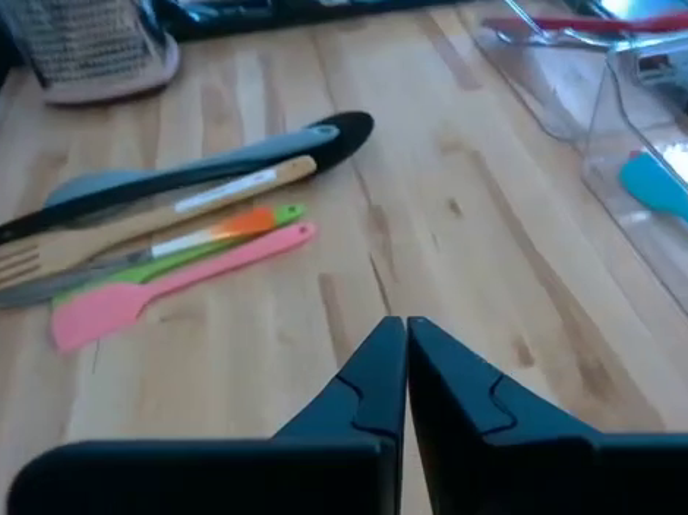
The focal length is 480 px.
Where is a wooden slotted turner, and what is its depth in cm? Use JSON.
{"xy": [43, 255], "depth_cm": 37.2}
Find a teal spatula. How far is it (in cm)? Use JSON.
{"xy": [655, 188], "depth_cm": 40.7}
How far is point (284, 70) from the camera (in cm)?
55.9
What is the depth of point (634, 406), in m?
0.301
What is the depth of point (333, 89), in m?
0.530
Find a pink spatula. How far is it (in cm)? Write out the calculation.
Pixel: (104, 309)
Opposite edges: (53, 333), (308, 222)
Size in pixels = √((308 − 53)² + (333 − 222)²) = 278 px
Physical size ≈ 20.4 cm
Distance from the camera = focal length × physical size / size in pixels = 480 × 20.4 / 278 = 35.2 cm
